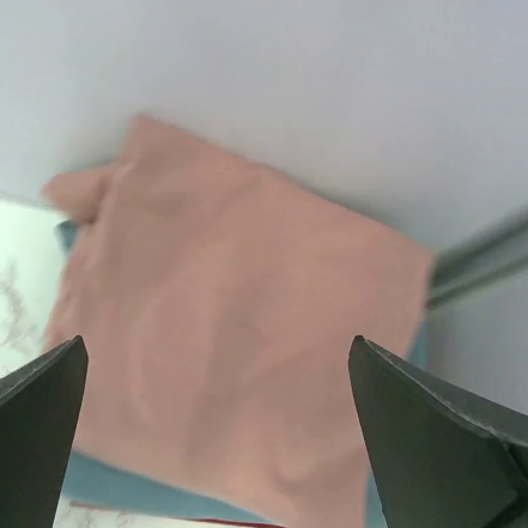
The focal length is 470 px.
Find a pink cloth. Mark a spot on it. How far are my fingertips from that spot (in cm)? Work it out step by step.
Where the fingertips would meet: pixel (217, 354), depth: about 14.9 cm
Pink cloth: pixel (220, 287), depth: about 29.9 cm
Forward = object depth - fingertip depth = 29.9 - 14.9 = 15.0 cm
Right of the fingertips: about 0.1 cm
Down from the fingertips: about -2.1 cm
Straight-line distance = sqrt(forward^2 + right^2 + down^2) = sqrt(15.0^2 + 0.1^2 + (-2.1)^2) = 15.1 cm
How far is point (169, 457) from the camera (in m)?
0.276
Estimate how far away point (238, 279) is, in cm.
29.8
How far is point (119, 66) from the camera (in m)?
0.245
